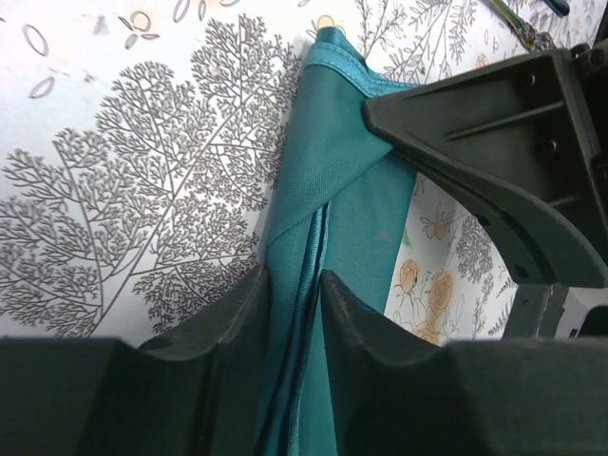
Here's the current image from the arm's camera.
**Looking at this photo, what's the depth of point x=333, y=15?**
Around 0.158 meters.

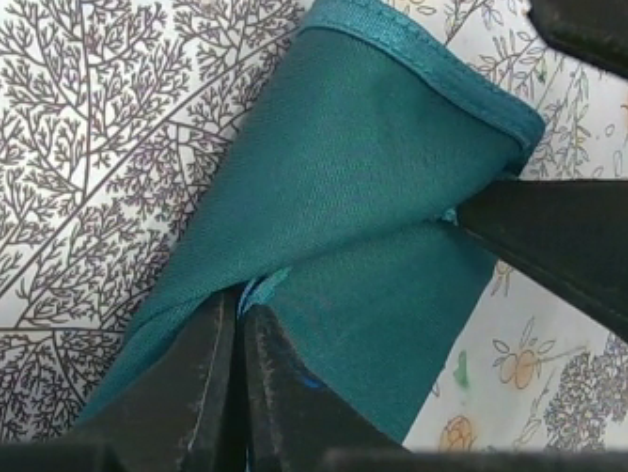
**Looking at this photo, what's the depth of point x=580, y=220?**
Around 0.168 meters.

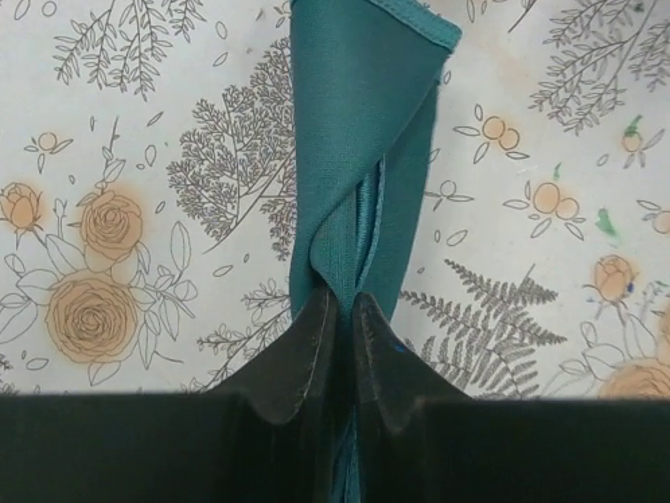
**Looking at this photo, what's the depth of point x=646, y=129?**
Around 0.214 meters.

